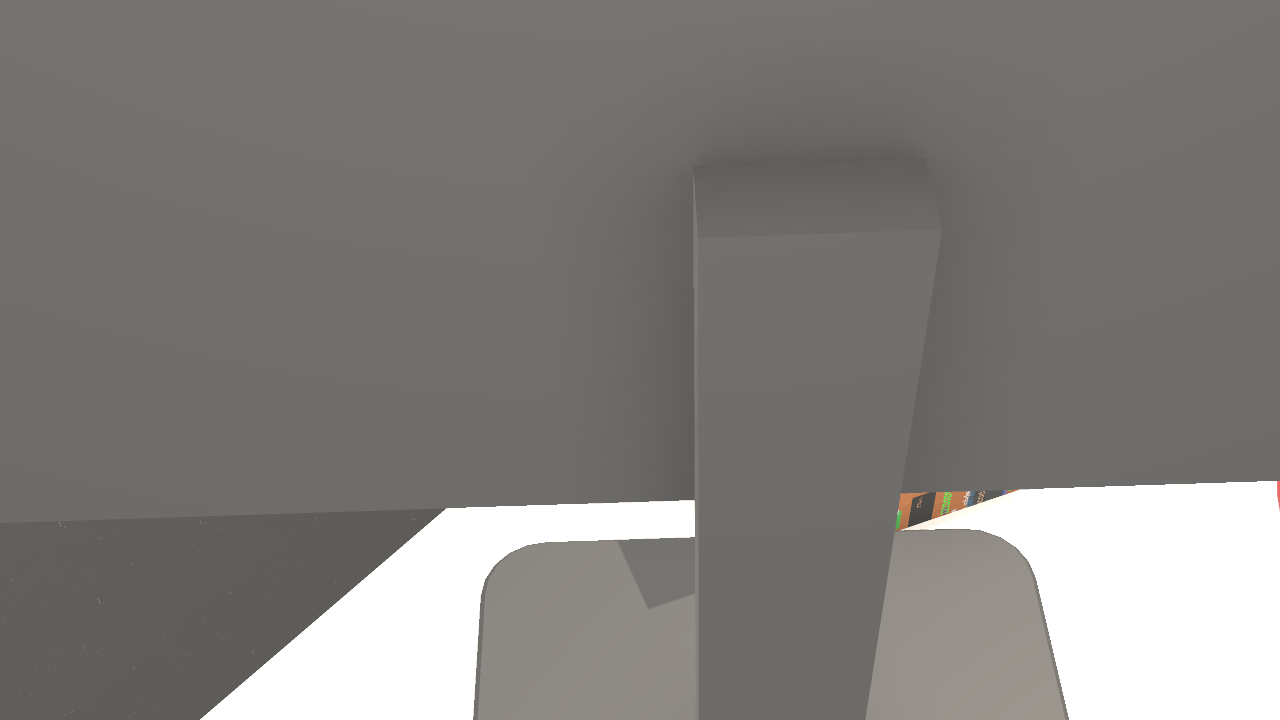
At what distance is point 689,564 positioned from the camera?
611mm

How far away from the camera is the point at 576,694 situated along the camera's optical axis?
0.57 meters

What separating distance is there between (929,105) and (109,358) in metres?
0.22

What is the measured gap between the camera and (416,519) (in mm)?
1070

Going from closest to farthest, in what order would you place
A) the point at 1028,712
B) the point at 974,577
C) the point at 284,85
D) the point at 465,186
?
the point at 284,85, the point at 465,186, the point at 1028,712, the point at 974,577

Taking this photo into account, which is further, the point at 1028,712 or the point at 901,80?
the point at 1028,712

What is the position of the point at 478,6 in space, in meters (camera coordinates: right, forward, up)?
(-0.035, 0.330, 0.076)

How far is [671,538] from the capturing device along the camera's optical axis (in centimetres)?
62.1

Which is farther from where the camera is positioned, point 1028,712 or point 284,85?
point 1028,712

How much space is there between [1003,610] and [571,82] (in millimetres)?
333

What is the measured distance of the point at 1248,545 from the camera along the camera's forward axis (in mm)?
621

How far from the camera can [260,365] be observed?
412mm

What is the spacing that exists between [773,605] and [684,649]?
0.452 ft

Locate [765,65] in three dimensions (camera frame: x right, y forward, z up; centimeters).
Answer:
(2.8, 34.2, 6.6)

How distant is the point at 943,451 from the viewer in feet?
1.46

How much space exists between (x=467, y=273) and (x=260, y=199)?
5.4cm

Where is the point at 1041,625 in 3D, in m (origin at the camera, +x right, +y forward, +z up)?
(0.154, 0.587, -0.102)

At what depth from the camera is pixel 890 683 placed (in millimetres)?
572

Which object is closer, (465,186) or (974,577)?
(465,186)

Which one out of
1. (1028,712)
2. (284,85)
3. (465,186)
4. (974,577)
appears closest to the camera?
(284,85)

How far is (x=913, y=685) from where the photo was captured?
0.57 metres

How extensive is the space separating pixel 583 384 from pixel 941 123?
12.4 centimetres

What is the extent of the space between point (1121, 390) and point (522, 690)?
25.9 centimetres
